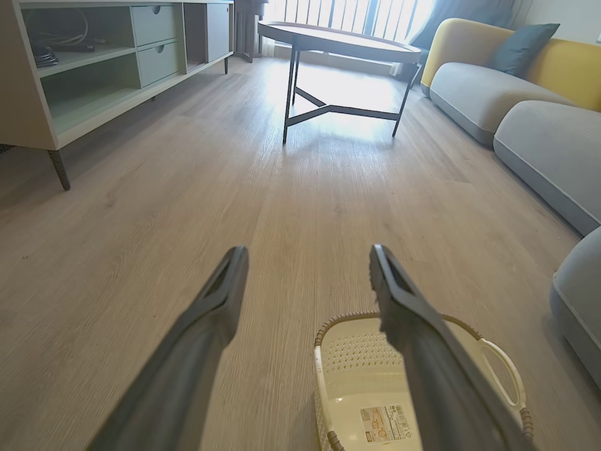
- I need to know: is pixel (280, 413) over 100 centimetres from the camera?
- No.
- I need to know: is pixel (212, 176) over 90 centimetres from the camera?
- Yes.
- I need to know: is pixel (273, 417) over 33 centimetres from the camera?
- Yes.
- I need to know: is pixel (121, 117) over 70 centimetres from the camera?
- Yes.
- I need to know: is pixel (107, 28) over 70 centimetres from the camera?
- Yes.
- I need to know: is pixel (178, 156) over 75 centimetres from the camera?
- Yes.
